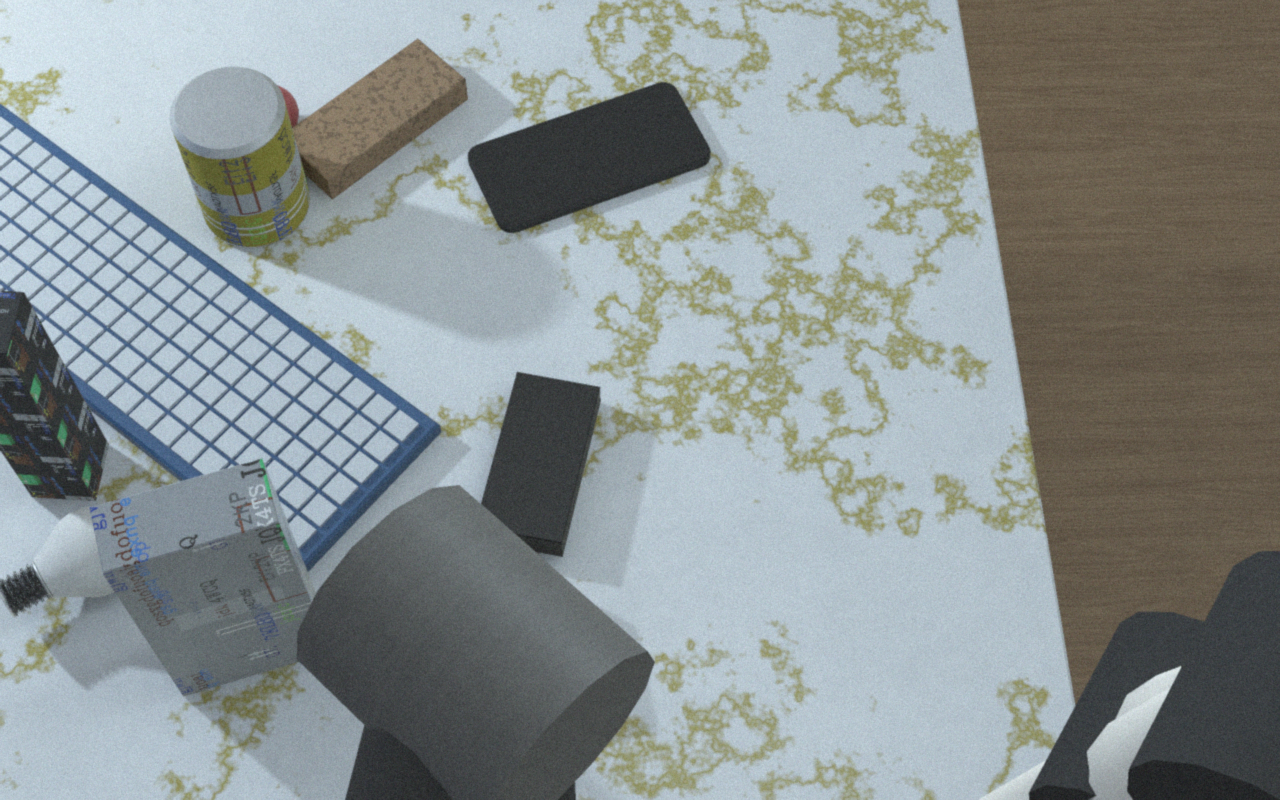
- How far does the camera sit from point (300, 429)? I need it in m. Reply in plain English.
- Around 1.132 m.
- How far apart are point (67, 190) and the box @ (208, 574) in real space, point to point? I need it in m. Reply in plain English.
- They're about 0.404 m apart.
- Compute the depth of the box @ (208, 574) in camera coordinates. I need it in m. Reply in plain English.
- Somewhere near 0.935 m.
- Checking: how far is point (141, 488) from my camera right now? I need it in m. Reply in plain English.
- Around 1.128 m.
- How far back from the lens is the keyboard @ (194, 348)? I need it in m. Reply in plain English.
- It's roughly 1.159 m from the lens.
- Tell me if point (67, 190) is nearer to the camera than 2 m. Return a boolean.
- True
